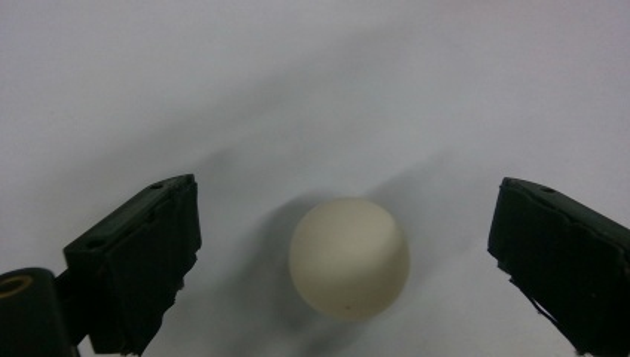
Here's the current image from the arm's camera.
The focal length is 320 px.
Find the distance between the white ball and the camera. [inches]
3.6 inches
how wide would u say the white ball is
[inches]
1.4 inches
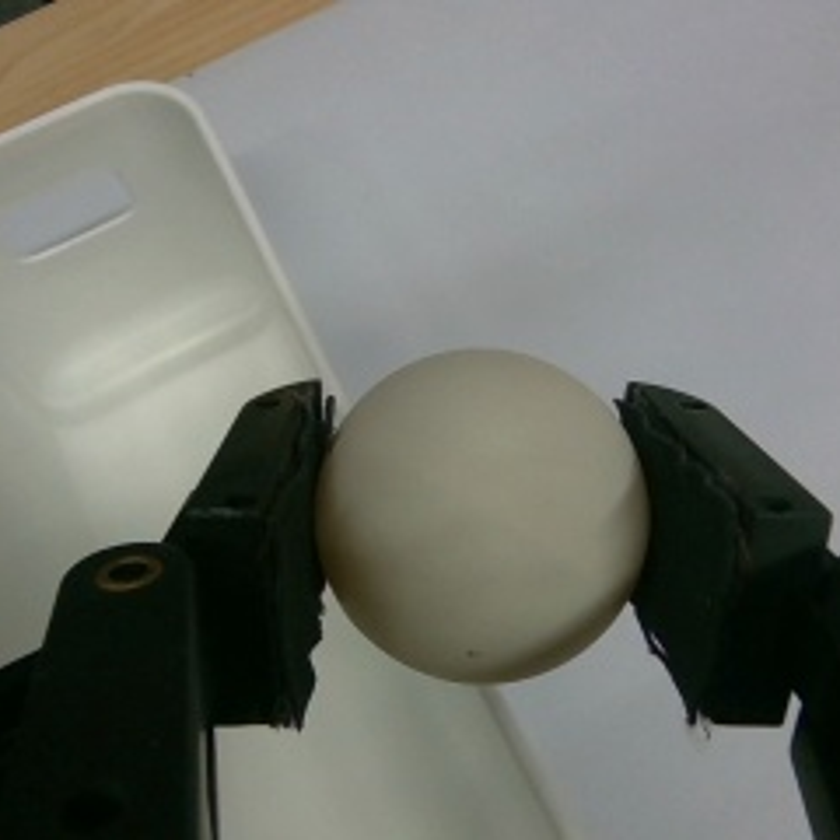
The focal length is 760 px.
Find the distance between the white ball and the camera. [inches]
3.3 inches
